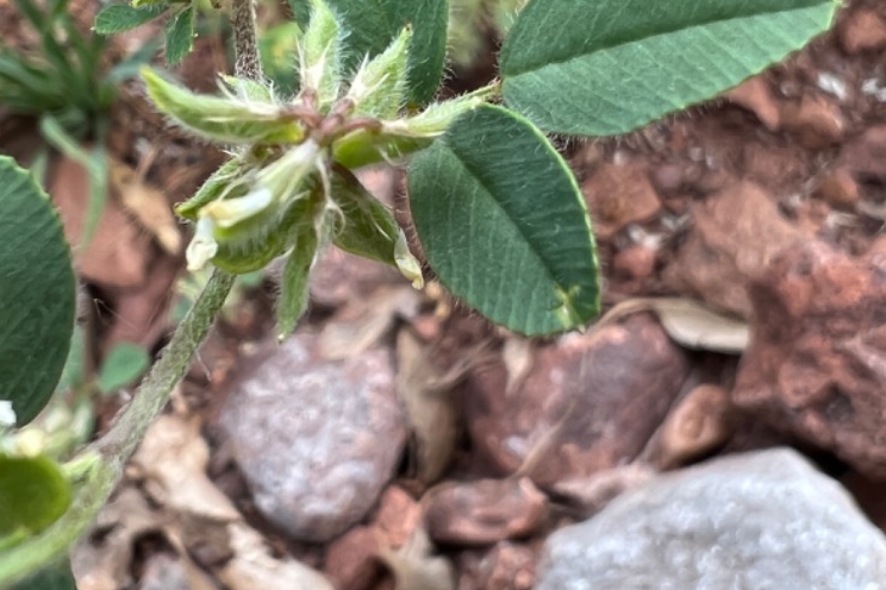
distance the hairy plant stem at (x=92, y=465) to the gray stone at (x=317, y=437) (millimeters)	58
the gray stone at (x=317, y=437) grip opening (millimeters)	17
